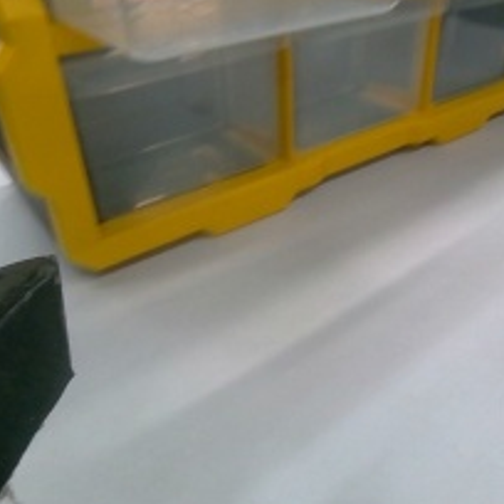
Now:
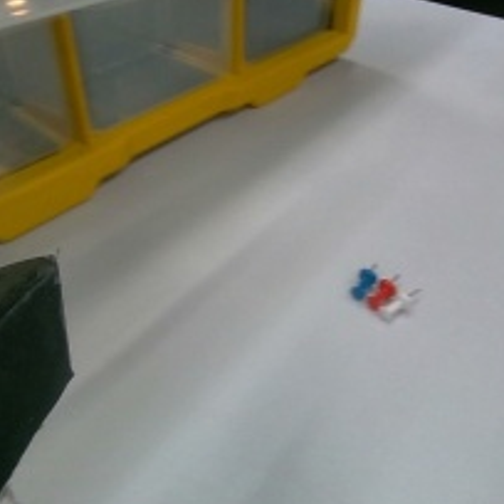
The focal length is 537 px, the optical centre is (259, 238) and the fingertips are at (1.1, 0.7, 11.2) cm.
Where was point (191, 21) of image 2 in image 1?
[382, 64]
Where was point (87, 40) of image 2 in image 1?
[300, 72]
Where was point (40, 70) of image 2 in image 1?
[260, 94]
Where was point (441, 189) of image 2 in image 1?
out of view
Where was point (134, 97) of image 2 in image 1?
[329, 126]
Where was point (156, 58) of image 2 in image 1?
[347, 97]
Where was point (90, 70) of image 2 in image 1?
[299, 98]
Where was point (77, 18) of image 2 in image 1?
[298, 50]
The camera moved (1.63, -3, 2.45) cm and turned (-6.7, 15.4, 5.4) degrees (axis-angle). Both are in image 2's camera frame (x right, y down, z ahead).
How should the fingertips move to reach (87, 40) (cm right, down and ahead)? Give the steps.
Match in image 1: (300, 72)
Lens distortion: small
With the camera's turn undone = (300, 72) rotated by (6.7, -15.4, -5.4) degrees = (133, -1)
Parallax in x = 133 - 87 = 46 px
Pixels from centre = 133 - 259 = -126 px
Depth = (focal length * move right - pixels from centre * move ahead) / parallax = (537 * 1.63 - (-126) * 2.45) / 46 = (875.31 - (-308.7)) / 46 = 1184.01 / 46 = 25.7 cm
Right of the camera = (x - centre x) * depth / focal length = (87 - 259) * 25.7 / 537 = -8.2 cm
Down from the camera = (y - centre y) * depth / focal length = (40 - 238) * 25.7 / 537 = -9.5 cm
Offset = (right, down, depth) - fingertips = (-8.2, -9.5, 25.7) - (1.1, 0.7, 11.2) = (-9.3, -10.2, 14.5) cm
Would the fingertips close on that exact spot? no
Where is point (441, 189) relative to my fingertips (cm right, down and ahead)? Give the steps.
Match in image 1: out of view, so can't triangulate
Estimated depth: about 30.5 cm
Right of the camera = (x - centre x) * depth / focal length = (441 - 259) * 30.5 / 537 = 10.3 cm
Down from the camera = (y - centre y) * depth / focal length = (189 - 238) * 30.5 / 537 = -2.8 cm
Offset = (right, down, depth) - fingertips = (10.3, -2.8, 30.5) - (1.1, 0.7, 11.2) = (9.2, -3.5, 19.3) cm
Would the fingertips close on that exact spot? no
